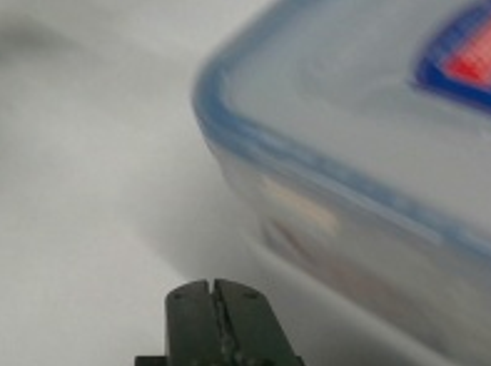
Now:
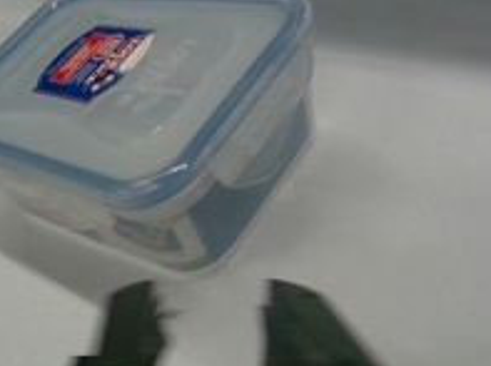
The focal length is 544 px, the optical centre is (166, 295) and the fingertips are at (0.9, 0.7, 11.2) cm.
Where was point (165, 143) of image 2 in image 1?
out of view
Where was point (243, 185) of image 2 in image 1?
out of view
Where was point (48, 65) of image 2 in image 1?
[429, 42]
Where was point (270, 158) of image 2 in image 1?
out of view
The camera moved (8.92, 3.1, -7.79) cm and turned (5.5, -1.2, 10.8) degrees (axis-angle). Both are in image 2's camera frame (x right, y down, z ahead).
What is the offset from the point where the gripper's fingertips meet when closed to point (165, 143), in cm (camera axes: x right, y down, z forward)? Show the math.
Match in image 1: out of view, so can't triangulate
Depth ≈ 14.9 cm
Right of the camera = (x - centre x) × depth / focal length = (165 - 166) × 14.9 / 544 = 0.0 cm
Down from the camera = (y - centre y) × depth / focal length = (143 - 295) × 14.9 / 544 = -4.2 cm
Offset = (right, down, depth) - fingertips = (0.0, -4.2, 14.9) - (0.9, 0.7, 11.2) = (-0.9, -4.9, 3.7) cm
Between the fingers? no
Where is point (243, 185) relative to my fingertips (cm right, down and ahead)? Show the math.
Match in image 1: out of view, so can't triangulate
Depth ≈ 17.4 cm
Right of the camera = (x - centre x) × depth / focal length = (243 - 166) × 17.4 / 544 = 2.5 cm
Down from the camera = (y - centre y) × depth / focal length = (185 - 295) × 17.4 / 544 = -3.5 cm
Offset = (right, down, depth) - fingertips = (2.5, -3.5, 17.4) - (0.9, 0.7, 11.2) = (1.6, -4.2, 6.2) cm
Between the fingers? no
